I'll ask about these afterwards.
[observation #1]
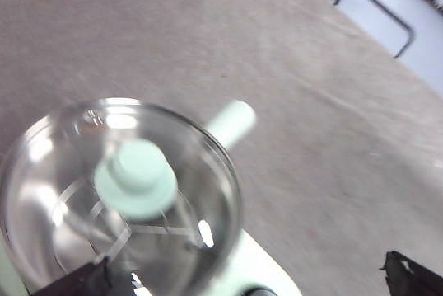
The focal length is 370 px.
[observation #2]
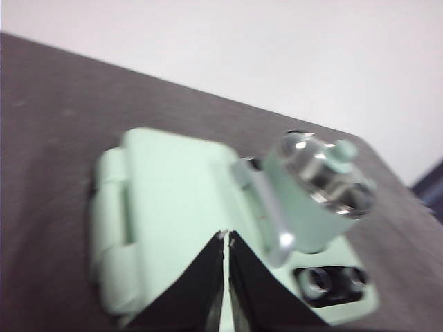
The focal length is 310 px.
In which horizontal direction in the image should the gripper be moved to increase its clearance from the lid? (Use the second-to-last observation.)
right

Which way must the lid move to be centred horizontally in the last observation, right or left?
left

